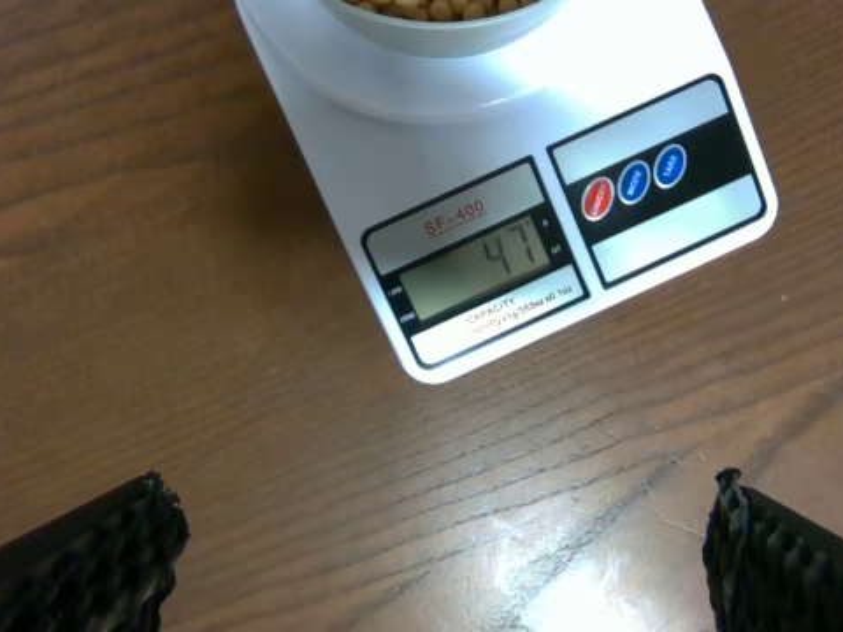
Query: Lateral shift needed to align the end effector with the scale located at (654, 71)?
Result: right by 7.3 cm
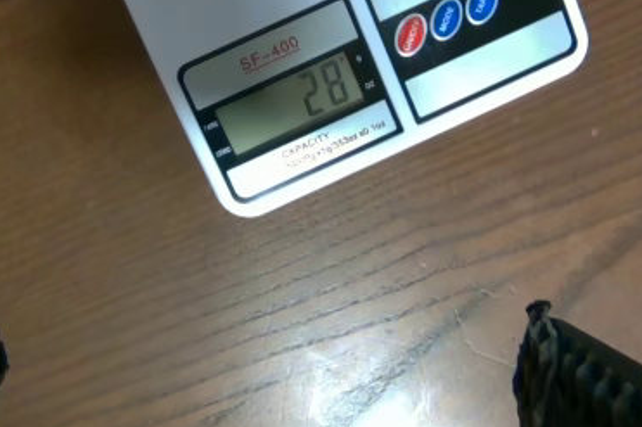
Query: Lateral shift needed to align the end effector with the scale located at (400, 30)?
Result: right by 5.0 cm
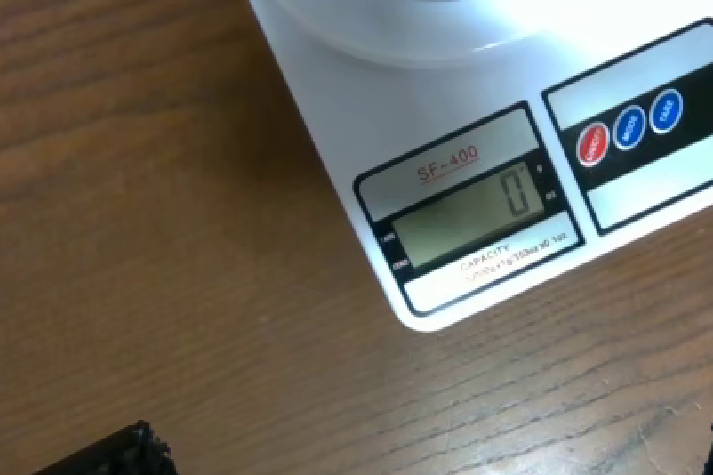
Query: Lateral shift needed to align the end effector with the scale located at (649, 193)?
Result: right by 7.6 cm
